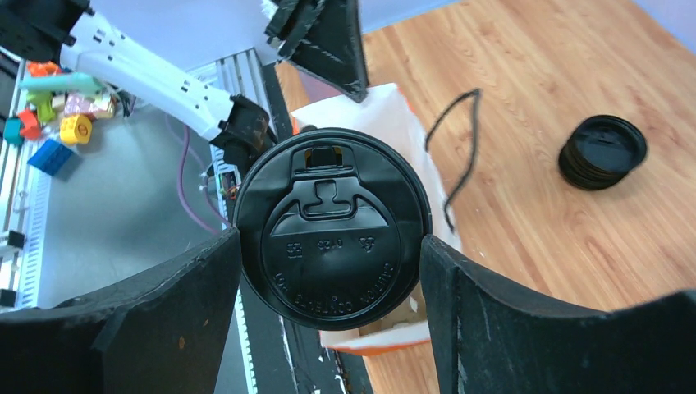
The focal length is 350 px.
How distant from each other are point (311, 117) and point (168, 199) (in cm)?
42.3

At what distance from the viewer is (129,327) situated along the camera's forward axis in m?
0.07

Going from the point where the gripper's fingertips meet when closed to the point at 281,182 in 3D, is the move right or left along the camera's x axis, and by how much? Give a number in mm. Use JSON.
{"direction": "left", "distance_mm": 20}

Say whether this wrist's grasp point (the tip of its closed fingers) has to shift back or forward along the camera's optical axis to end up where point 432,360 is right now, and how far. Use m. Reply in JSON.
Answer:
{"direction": "forward", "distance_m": 0.317}

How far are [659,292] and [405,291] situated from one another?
50.8cm

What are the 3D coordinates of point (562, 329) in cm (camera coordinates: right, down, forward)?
(3.1, 1.9, 4.9)

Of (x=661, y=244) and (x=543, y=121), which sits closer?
(x=661, y=244)

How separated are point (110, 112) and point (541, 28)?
0.91m

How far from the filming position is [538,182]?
21.64 inches

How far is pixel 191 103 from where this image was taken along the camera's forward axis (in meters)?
0.47

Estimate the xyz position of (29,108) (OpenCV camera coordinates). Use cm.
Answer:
(-69.5, -19.0, 76.9)

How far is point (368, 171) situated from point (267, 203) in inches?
1.69

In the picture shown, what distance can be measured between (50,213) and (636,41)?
114.6 centimetres

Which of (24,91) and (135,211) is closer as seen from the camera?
(135,211)

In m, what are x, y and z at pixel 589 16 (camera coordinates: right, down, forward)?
(0.478, -0.349, 0.679)

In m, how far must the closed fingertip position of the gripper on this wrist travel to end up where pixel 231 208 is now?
0.50

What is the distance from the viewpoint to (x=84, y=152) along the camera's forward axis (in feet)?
2.40

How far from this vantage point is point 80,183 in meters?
0.69

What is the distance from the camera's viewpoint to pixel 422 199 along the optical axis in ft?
0.48

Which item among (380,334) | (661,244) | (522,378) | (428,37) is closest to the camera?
(522,378)

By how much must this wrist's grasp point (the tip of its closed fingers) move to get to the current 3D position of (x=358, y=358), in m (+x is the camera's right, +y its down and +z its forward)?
(0.025, 0.210, 0.340)

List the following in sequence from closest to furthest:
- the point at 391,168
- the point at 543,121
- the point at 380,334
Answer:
the point at 391,168
the point at 380,334
the point at 543,121

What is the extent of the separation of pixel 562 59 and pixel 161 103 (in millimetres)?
684

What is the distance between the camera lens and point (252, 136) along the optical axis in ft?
1.70

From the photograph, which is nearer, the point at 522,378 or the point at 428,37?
the point at 522,378

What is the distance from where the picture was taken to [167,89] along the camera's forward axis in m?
0.46

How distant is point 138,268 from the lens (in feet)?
1.94
